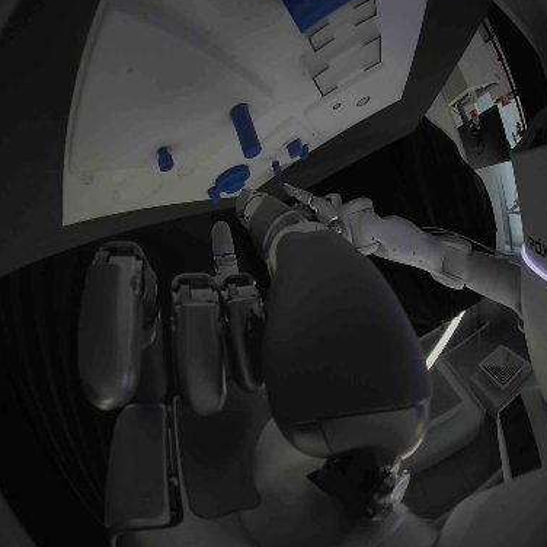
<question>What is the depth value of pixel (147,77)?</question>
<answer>7.4 centimetres</answer>
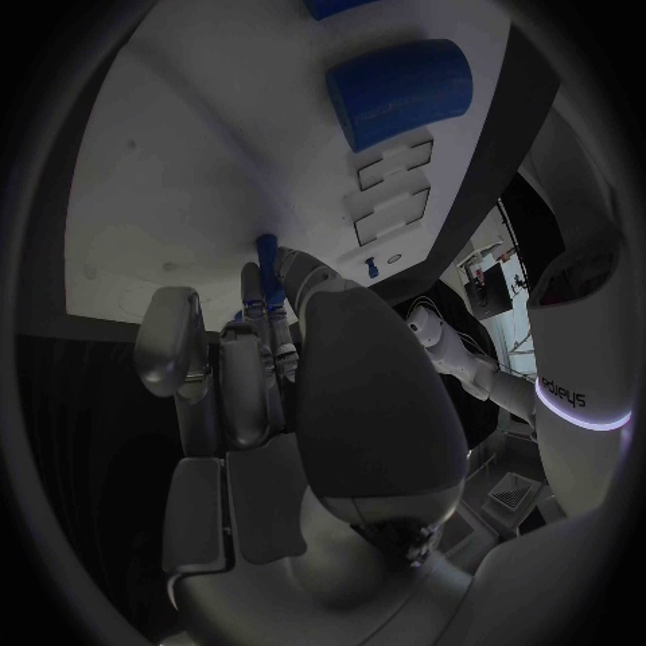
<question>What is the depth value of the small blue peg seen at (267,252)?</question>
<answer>12.1 centimetres</answer>
